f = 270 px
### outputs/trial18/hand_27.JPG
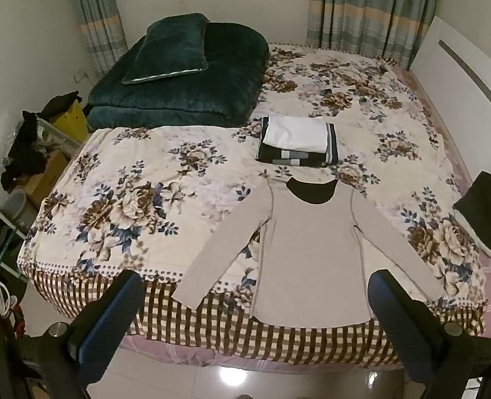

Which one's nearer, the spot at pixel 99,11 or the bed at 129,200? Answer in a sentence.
It looks like the bed at 129,200 is nearer.
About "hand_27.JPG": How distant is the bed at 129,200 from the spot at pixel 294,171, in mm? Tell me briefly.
Looks like 601 mm.
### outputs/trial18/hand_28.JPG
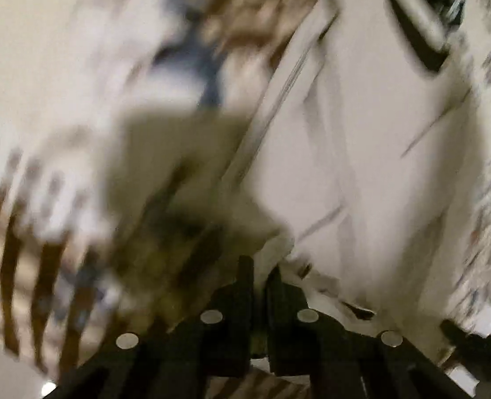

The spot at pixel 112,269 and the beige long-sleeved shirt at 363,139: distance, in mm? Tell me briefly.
Around 247 mm.
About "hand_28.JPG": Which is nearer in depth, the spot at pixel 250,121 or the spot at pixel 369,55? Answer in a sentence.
The spot at pixel 250,121 is closer.
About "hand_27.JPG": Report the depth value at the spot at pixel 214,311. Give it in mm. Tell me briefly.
Somewhere near 704 mm.
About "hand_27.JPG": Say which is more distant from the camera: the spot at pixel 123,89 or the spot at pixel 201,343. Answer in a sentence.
That would be the spot at pixel 123,89.
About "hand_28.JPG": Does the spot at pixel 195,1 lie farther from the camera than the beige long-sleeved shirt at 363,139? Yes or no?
no
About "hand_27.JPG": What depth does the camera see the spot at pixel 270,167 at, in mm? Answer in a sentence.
Its depth is about 969 mm.
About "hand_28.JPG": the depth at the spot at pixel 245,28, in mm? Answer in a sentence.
I'd estimate 183 mm.
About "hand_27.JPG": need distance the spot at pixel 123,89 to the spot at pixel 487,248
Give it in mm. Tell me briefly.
Looks like 1666 mm.
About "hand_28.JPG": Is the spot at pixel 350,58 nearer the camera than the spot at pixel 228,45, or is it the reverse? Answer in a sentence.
The spot at pixel 228,45 is nearer the lens.
